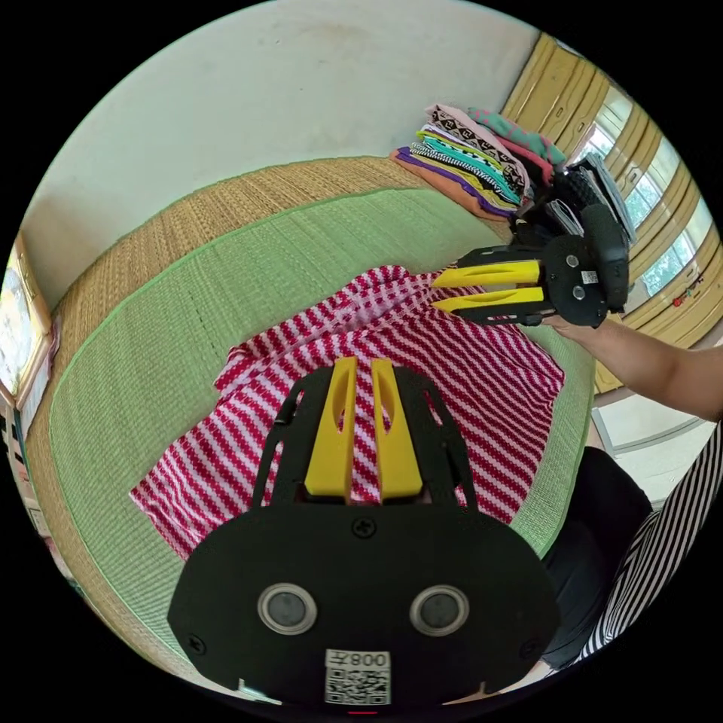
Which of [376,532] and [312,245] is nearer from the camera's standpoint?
[376,532]

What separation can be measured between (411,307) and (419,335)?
0.138 feet

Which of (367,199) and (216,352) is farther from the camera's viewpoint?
(367,199)

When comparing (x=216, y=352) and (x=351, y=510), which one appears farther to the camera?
(x=216, y=352)

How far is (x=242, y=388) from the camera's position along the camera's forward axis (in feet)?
0.67

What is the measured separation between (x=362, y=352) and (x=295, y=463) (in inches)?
8.12

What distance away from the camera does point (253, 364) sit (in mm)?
210

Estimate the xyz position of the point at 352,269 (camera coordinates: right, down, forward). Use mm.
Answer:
(-22, -168, 339)

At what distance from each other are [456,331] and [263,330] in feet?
0.94

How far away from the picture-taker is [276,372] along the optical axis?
222 mm

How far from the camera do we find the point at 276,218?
0.35m

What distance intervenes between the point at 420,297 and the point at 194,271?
385 mm

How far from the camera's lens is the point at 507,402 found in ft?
0.95

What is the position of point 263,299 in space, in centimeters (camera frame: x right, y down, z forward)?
(-15.1, -10.3, 28.5)

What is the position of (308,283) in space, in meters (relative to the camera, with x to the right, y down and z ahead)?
(-0.089, -0.134, 0.311)

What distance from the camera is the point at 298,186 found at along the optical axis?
0.42 metres

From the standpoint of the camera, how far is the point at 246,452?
7.74 inches

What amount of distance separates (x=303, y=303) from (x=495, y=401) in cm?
32.2

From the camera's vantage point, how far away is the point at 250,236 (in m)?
0.32

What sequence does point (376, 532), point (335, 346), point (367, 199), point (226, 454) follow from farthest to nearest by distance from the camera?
point (367, 199), point (335, 346), point (226, 454), point (376, 532)

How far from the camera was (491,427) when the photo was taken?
26.0 centimetres

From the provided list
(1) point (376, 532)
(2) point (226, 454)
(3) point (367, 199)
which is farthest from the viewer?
(3) point (367, 199)

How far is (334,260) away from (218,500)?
0.39 meters
